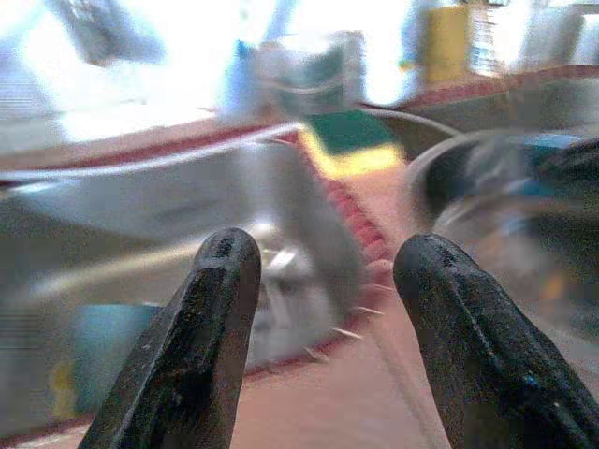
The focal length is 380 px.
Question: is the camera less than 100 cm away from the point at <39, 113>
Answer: yes

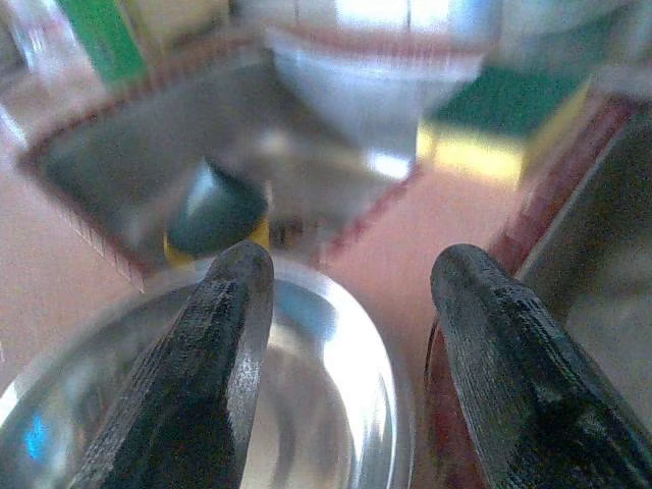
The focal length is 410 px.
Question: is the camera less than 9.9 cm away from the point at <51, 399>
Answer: no

